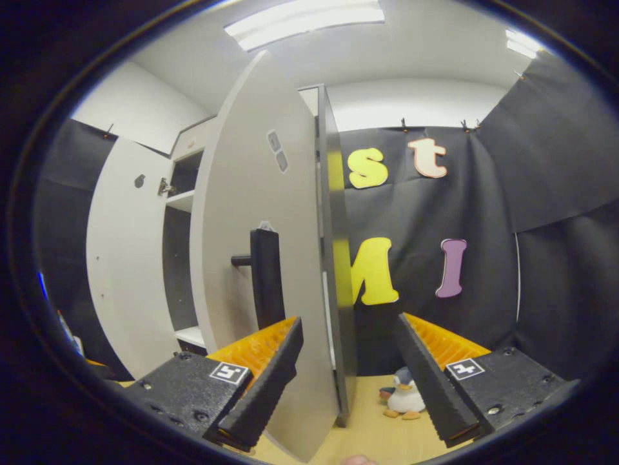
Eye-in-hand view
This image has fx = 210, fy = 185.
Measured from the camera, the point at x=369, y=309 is 79.7 centimeters away.
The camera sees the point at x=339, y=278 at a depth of 37.7 centimeters.
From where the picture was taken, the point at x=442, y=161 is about 83.4 centimeters away.
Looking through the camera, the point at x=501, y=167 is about 65.0 centimeters away.
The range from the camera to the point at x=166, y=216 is 52.9 centimeters.
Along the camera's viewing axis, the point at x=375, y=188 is 90.3 centimeters out.
